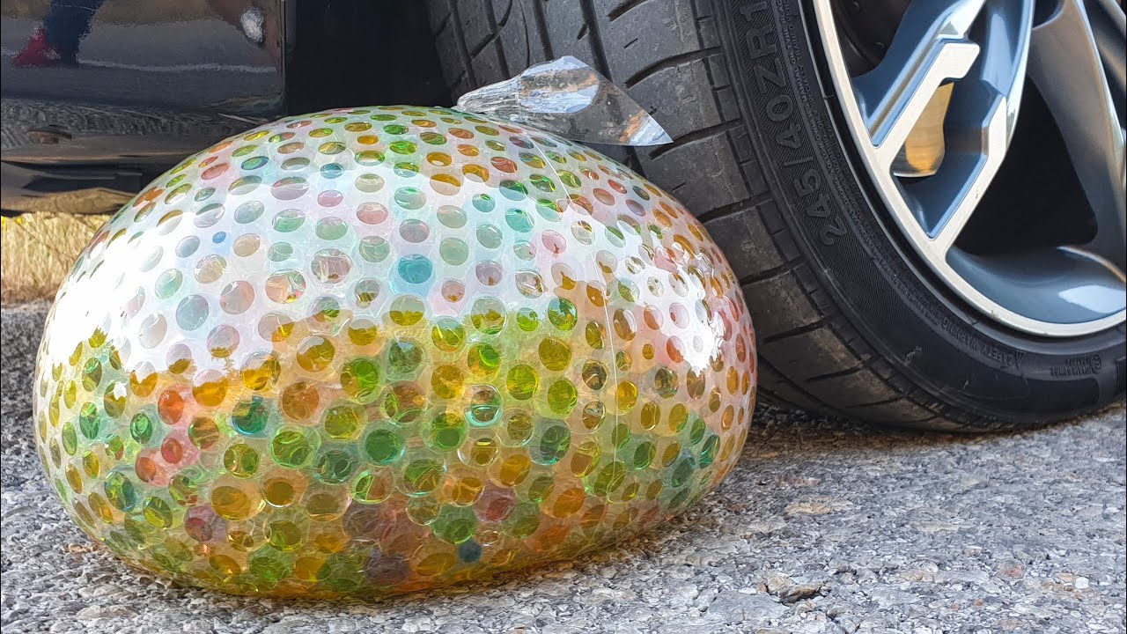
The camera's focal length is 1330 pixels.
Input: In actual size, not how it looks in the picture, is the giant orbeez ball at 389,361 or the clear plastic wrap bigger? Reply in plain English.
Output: The bigger one is the giant orbeez ball.
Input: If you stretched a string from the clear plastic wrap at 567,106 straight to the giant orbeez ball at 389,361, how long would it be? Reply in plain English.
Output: I get 246 millimeters.
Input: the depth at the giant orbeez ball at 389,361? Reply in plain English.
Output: 702 millimeters, roughly.
